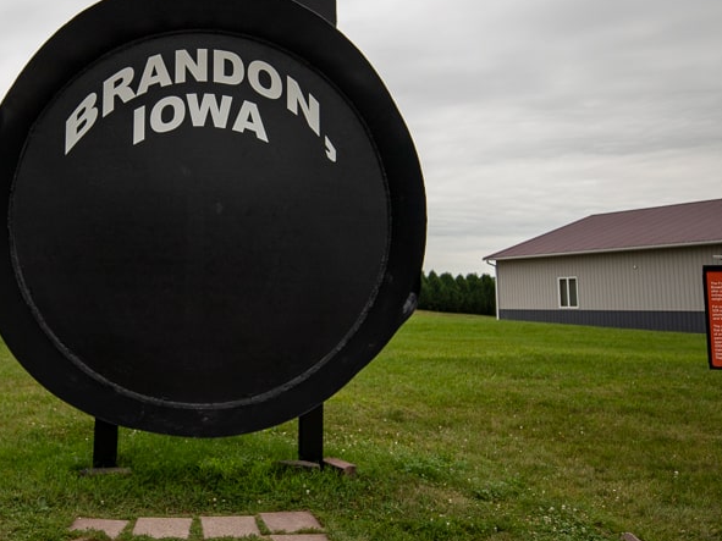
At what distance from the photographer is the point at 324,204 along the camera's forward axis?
1929 millimetres

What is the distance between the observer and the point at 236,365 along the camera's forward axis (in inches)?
74.6

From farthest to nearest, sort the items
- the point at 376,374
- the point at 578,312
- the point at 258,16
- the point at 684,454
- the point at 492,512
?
the point at 578,312, the point at 376,374, the point at 684,454, the point at 492,512, the point at 258,16

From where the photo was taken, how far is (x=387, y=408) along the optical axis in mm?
8658

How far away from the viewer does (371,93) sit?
6.28 ft

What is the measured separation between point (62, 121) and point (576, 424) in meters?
7.33

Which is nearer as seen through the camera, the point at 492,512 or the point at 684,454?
the point at 492,512

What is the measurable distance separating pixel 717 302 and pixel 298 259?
485 centimetres

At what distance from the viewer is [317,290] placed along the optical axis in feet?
6.39

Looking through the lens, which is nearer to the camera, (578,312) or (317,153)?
(317,153)

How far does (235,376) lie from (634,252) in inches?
1189

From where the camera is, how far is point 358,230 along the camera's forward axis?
1.96 m

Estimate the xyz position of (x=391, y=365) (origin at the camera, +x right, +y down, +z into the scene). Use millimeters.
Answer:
(381, 1379, 12913)

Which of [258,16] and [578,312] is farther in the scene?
[578,312]

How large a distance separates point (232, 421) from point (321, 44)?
0.85m

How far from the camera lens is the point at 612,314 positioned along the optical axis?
103ft

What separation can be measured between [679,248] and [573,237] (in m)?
6.57

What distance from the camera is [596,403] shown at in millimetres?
9605

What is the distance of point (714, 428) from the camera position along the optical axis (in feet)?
28.0

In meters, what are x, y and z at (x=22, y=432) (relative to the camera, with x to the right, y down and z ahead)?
(-2.72, 1.31, 6.57)

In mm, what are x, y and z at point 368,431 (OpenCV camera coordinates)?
(20, 1360, 7471)

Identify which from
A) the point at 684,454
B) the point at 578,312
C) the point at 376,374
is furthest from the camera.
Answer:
the point at 578,312

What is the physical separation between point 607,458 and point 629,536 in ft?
7.14
